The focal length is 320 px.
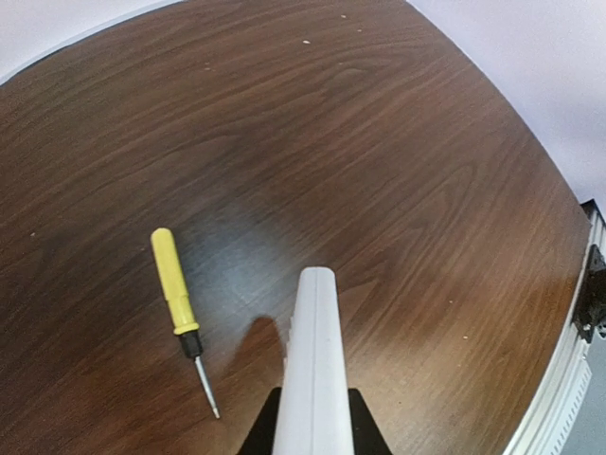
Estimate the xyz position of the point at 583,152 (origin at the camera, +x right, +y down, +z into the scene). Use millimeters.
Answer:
(535, -166, 453)

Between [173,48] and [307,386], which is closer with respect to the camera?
[307,386]

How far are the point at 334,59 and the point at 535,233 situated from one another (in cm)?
37.3

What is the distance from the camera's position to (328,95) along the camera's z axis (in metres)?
0.340

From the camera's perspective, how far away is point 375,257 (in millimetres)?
291

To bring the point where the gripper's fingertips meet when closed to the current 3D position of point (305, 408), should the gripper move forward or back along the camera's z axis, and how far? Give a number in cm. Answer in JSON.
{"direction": "back", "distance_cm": 3.0}

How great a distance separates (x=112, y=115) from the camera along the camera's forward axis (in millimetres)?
254

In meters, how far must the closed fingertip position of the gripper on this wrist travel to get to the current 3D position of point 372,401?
0.185

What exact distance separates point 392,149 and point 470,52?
37.5 cm

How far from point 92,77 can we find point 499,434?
23.63 inches

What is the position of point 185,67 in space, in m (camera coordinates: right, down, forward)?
(-0.137, -0.184, 0.296)

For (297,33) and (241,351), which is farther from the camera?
(297,33)

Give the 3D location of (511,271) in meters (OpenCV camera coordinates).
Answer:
(0.253, 0.044, 0.346)

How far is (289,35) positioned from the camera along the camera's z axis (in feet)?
1.176

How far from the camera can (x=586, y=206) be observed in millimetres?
505

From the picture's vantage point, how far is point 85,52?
26.4cm

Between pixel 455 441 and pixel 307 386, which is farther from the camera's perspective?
pixel 455 441

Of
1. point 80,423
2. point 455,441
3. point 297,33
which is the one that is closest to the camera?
point 80,423

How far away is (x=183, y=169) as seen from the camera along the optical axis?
10.27 inches

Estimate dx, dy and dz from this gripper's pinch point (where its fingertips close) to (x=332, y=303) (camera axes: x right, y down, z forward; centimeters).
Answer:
(0.7, -2.8, 2.5)

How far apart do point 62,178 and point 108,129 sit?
64 millimetres

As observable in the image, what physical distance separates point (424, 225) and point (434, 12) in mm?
490

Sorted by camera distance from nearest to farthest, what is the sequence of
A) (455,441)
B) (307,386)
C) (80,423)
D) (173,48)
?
1. (307,386)
2. (80,423)
3. (455,441)
4. (173,48)

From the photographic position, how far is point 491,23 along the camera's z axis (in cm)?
44.6

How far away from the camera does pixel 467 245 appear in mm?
334

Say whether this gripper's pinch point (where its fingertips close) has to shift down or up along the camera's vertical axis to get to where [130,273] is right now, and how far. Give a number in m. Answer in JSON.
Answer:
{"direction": "up", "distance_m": 0.024}

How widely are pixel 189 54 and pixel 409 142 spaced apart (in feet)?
0.905
